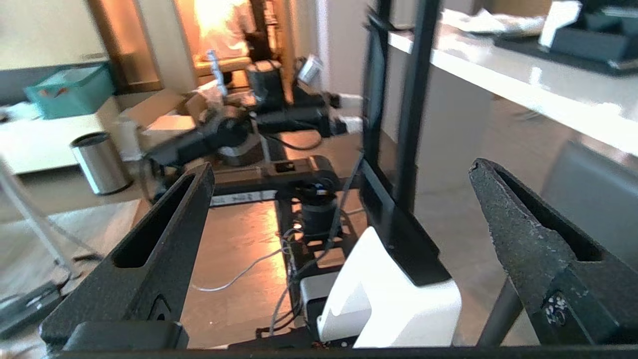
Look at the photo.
Depth of point (x=447, y=239) from the viewer? Roughly is fine. Tell me briefly.

The camera is 151 cm from point (x=447, y=239).

So is point (x=581, y=63) further from the camera than 100 cm, would you say?

no

State how much farther from the camera point (x=463, y=333) is than point (x=541, y=102). Roughly is fine. Tell me briefly.

Around 56 cm, I think.

What's the as-the-crow-flies distance from point (x=541, y=102) to point (x=438, y=131)? Roughly is fine. Tell me briefly.

I get 108 cm.

Let me know the depth of point (x=479, y=322). Roughly is fine. Tell me briefly.

About 115 cm.

How far back from the lens is point (x=438, y=131)? Roughly is fine. Tell me briefly.

Estimated at 163 cm.

depth of point (x=426, y=172)
Roughly is fine. Tell me briefly.

It's about 176 cm away.

